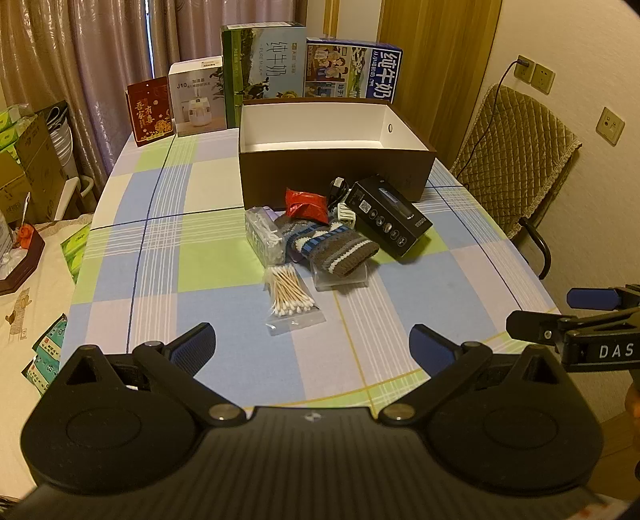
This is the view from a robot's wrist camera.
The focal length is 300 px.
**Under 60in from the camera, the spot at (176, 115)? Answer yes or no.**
yes

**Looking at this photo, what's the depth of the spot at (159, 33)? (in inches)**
40.7in

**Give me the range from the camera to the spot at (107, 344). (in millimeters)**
323mm

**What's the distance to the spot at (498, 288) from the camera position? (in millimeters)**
432mm

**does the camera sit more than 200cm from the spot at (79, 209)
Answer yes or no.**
no

